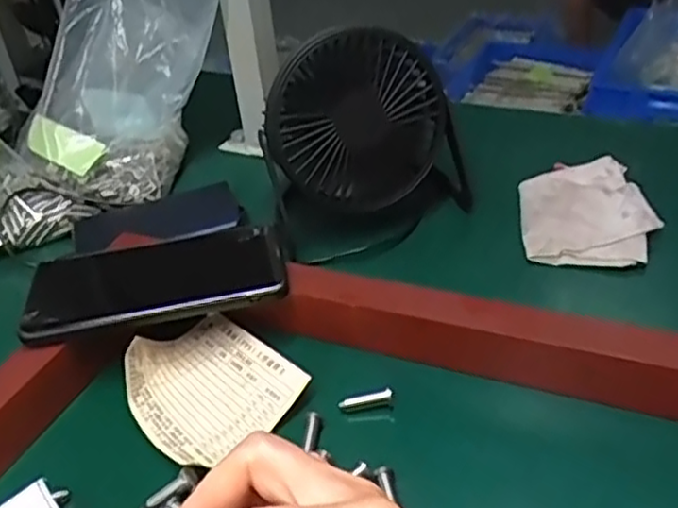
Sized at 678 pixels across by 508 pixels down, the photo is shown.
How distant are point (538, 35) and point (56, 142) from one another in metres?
1.999

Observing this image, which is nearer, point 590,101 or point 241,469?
point 241,469

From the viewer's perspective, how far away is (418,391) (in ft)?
1.302

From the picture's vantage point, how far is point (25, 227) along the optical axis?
0.552 metres

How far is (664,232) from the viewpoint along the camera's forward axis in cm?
47.0

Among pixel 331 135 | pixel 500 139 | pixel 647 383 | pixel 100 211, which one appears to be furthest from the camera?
pixel 500 139

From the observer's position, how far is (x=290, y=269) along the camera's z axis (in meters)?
0.450

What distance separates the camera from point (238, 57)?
0.584 meters

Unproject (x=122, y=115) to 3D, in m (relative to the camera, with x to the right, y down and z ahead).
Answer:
(-0.189, -0.121, 0.613)

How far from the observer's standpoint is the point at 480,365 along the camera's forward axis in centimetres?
39.7

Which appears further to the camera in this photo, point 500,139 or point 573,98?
point 573,98

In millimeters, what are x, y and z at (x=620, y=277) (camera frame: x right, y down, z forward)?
(183, 15, 456)

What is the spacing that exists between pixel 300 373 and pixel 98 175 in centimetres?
28.0

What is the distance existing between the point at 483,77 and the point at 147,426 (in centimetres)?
146.4

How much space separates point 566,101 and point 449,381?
1.299 metres

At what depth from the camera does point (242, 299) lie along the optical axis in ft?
1.368

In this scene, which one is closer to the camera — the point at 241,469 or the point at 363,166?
the point at 241,469

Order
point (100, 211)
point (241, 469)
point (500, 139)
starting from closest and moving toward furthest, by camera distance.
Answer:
1. point (241, 469)
2. point (100, 211)
3. point (500, 139)

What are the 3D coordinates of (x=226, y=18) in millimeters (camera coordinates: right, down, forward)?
(-91, -190, 568)

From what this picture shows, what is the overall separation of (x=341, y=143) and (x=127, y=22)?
234 millimetres

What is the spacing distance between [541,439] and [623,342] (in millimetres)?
72

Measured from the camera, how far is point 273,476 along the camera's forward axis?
0.237 metres

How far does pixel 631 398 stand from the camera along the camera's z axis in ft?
1.194
